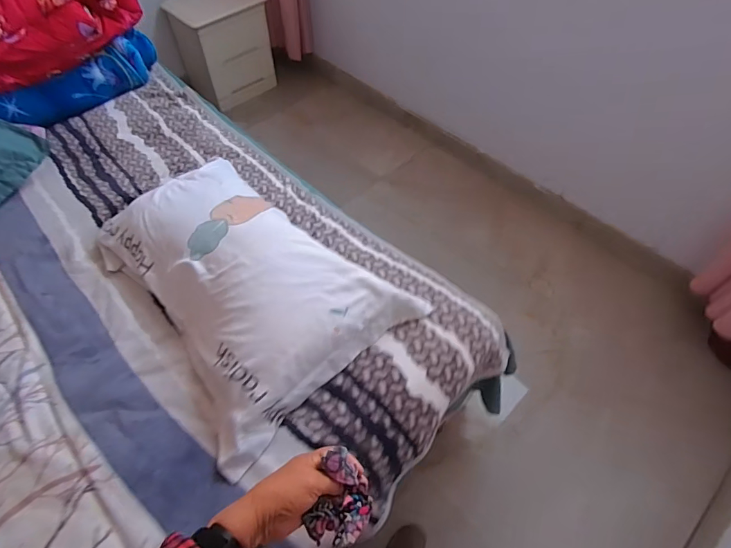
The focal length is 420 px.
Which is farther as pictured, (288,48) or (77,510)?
(288,48)

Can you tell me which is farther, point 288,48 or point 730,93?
point 288,48

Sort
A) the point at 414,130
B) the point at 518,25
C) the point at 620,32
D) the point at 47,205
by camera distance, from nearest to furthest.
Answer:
the point at 47,205 → the point at 620,32 → the point at 518,25 → the point at 414,130

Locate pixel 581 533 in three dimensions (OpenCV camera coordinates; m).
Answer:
(0.607, 0.731, 1.230)

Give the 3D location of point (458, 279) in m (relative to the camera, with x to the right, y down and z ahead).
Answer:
(0.361, 0.020, 1.685)

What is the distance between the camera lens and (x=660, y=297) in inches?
60.69

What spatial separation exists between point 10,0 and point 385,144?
1.583 meters

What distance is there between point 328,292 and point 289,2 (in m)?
1.973

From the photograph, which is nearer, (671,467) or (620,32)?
(671,467)

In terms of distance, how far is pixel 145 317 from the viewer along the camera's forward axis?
903 mm

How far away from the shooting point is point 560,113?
6.179 feet

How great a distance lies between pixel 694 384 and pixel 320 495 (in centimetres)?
141.9

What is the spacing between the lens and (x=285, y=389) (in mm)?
766

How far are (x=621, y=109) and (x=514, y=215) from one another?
53.8 centimetres

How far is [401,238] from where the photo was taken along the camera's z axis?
1.706 meters

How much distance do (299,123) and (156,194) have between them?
152.5 centimetres

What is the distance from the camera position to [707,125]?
4.644ft

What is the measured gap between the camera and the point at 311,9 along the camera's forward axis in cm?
218.5

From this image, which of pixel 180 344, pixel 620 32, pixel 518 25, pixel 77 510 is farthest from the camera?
pixel 518 25

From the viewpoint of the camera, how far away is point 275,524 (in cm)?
44.6

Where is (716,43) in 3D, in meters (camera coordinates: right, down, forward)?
(1.066, -0.702, 1.350)

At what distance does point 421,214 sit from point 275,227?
1.035 meters

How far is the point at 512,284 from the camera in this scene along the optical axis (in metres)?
1.684
